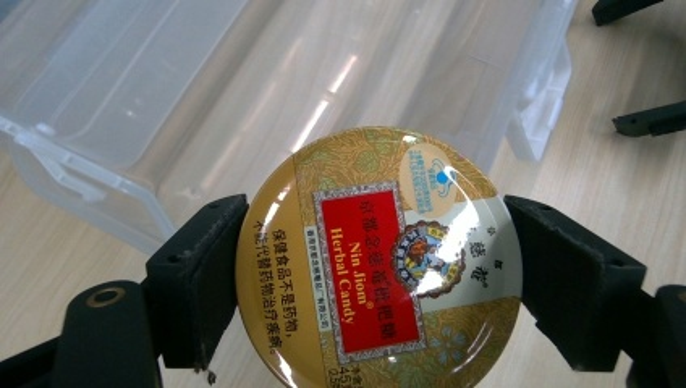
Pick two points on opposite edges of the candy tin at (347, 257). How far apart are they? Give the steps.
Physical size ≈ 6.4 cm
Edge pixels: (238, 257), (518, 257)
Size in the image = 518 - 238 = 280 px
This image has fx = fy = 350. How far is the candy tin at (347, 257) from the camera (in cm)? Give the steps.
Depth = focal length · physical size / size in the image = 350 · 6.4 / 280 = 8.0 cm
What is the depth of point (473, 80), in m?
0.27
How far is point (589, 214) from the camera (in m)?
0.24
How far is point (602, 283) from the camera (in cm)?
6.5
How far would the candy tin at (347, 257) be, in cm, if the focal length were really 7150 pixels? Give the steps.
Depth = focal length · physical size / size in the image = 7150 · 6.4 / 280 = 163.4 cm
